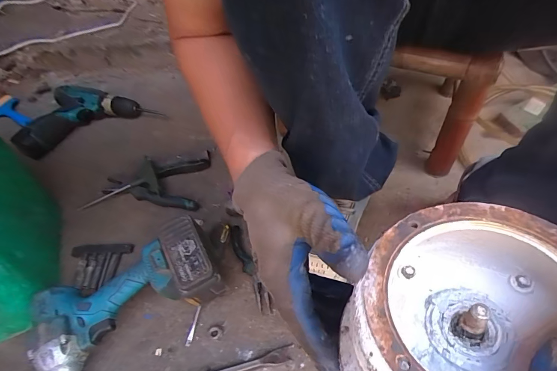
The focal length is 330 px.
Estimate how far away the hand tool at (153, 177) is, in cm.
62.1
